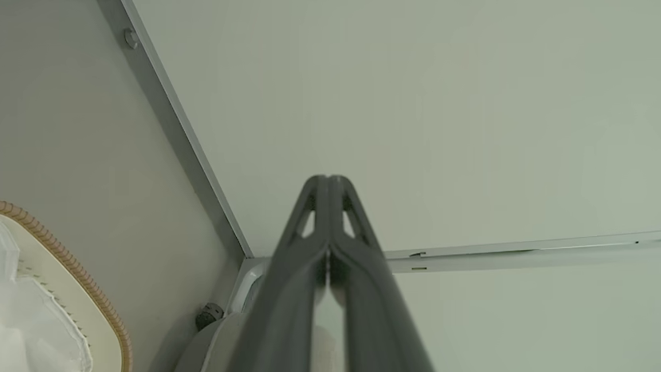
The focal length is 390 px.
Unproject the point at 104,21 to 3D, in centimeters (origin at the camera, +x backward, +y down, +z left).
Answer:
(-64.2, -28.7, 39.4)

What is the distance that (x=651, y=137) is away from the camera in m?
0.640

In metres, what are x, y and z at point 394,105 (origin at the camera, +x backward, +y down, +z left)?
(-0.673, -0.140, -0.111)

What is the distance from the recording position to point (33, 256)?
0.366 metres

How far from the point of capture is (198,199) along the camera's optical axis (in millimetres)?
881

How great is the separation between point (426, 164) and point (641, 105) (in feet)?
1.141

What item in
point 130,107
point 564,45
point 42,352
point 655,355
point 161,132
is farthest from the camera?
point 655,355

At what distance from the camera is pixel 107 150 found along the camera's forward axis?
2.061 ft

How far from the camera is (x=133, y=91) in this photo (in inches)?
27.50

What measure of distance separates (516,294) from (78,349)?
2.858ft

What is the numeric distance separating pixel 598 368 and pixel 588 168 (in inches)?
26.50

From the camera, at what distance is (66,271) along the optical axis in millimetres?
388

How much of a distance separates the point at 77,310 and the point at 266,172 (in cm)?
42.8

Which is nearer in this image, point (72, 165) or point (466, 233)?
point (72, 165)

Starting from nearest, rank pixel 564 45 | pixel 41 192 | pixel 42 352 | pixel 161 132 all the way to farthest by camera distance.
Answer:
pixel 42 352
pixel 41 192
pixel 564 45
pixel 161 132

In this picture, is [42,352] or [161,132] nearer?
[42,352]

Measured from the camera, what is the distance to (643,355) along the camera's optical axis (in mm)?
997

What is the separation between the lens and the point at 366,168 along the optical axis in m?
0.758

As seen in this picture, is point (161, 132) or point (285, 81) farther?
point (161, 132)

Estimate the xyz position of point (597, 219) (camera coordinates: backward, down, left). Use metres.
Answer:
(-0.767, 0.066, -0.521)

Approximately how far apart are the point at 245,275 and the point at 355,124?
0.500 meters

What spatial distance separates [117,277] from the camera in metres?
0.629

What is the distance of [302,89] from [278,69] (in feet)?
0.178
